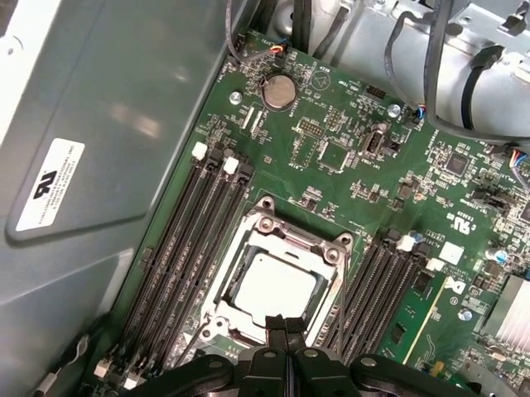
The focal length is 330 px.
[request] distance camera the cover @ (x=225, y=285)
[inches] Number only.
[reply] 8
[request] Determine whether the chip @ (x=277, y=285) is wider than 2.9 inches.
[reply] No
[request] What's the z-distance of the board @ (x=331, y=107) from the camera? [inches] Number only.
[reply] 8
[request] How far off is the chip @ (x=277, y=285) from whoever took this picture? [inches] Number only.
[reply] 8
[request] Depth to the socket @ (x=301, y=232), please. [inches] Number only.
[reply] 8
